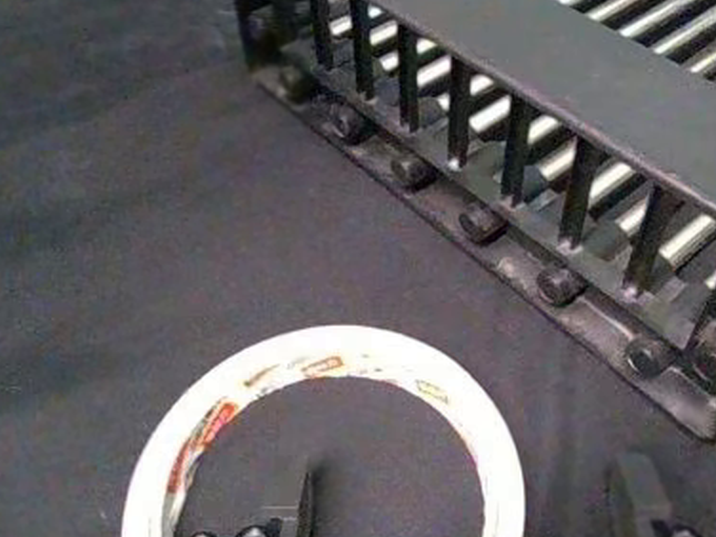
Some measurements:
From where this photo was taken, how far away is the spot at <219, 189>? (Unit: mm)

263 millimetres

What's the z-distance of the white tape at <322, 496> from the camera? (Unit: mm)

187 millimetres

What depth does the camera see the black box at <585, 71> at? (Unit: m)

0.147 metres

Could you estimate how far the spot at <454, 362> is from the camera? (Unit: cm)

19.8 centimetres

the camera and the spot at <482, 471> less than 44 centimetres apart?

Yes

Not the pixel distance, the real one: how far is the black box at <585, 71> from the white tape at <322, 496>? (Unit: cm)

11.7 centimetres

